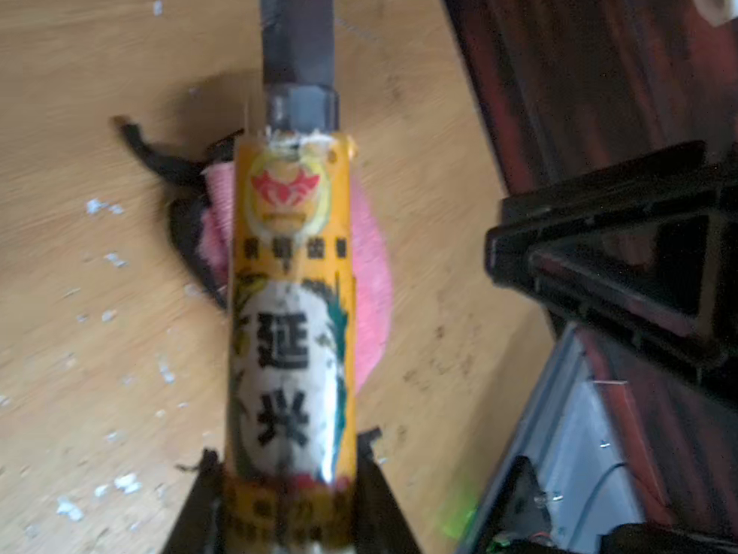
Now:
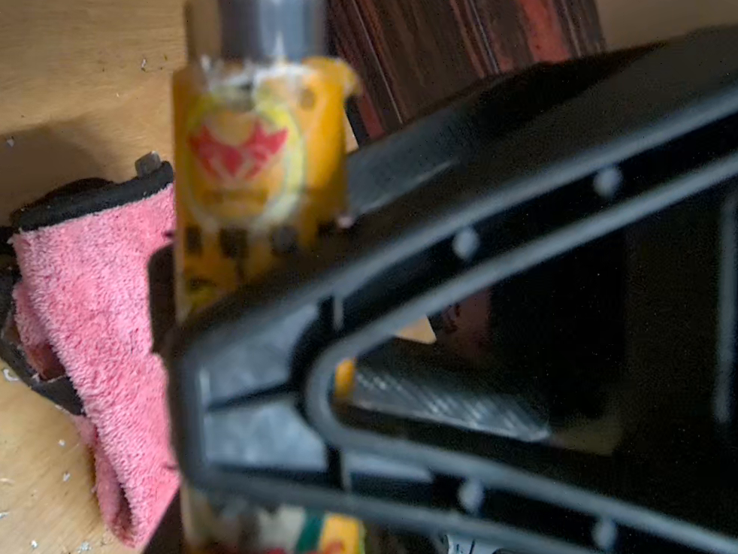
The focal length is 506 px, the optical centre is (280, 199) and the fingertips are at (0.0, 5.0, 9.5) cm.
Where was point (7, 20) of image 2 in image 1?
out of view
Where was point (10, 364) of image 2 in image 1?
[197, 279]
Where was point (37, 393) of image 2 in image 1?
[210, 309]
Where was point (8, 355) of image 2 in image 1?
[200, 269]
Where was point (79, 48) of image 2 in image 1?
[247, 9]
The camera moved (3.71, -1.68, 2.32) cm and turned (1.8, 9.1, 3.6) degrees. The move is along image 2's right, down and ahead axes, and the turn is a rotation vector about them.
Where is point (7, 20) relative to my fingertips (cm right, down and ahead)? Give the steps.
Same point in image 1: out of view, so can't triangulate
Estimated depth ~ 26.4 cm
Right of the camera ~ -14.3 cm
Down from the camera ~ -8.8 cm
From the fingertips = (right, down, depth) - fingertips = (-14.3, -8.8, 26.4) - (0.0, 5.0, 9.5) = (-14.3, -13.8, 16.9) cm
Would the fingertips close on that exact spot? no
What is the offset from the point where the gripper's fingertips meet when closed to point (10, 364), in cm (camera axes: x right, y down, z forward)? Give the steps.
Same point in image 1: (197, 279)
Lens distortion: small
With the camera's turn undone = (197, 279) rotated by (-1.8, -9.1, -3.6) degrees = (117, 307)
Disparity in x = 117 - 10 = 107 px
Pixels from centre = 117 - 280 = -163 px
Depth = (focal length * move right - pixels from centre * move ahead) / disparity = (506 * 3.71 - (-163) * 2.32) / 107 = (1877.26 - (-378.16)) / 107 = 2255.42 / 107 = 21.1 cm
Right of the camera ~ -11.3 cm
Down from the camera ~ 6.5 cm
From the fingertips = (right, down, depth) - fingertips = (-11.3, 6.5, 21.1) - (0.0, 5.0, 9.5) = (-11.3, 1.5, 11.6) cm
Would the fingertips close on that exact spot? no
